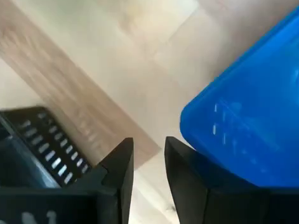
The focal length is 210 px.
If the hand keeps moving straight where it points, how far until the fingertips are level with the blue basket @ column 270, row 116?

2.4 cm

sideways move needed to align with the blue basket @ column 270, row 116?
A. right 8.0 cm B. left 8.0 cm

A.

